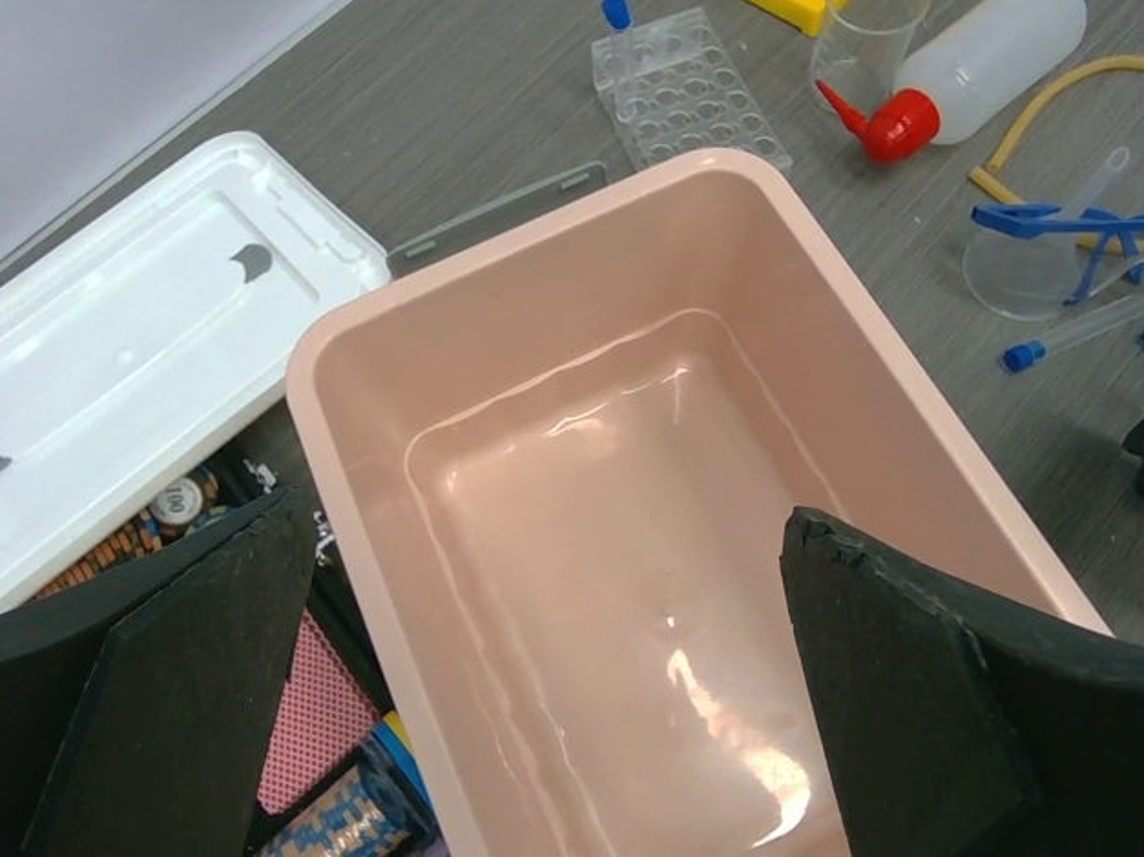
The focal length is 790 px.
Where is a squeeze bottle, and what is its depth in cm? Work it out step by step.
Location: (1015, 35)
Opposite edges: (945, 32), (990, 115)
Span in the image = √((990 - 945)² + (115 - 32)²) = 94 px
Real span ≈ 5.5 cm
Distance = focal length · real span / span in the image = 790 · 5.5 / 94 = 46.2 cm
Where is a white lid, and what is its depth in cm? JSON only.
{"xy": [28, 427], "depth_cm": 44.0}
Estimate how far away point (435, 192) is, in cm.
50.6
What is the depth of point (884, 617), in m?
0.102
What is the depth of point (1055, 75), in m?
0.495
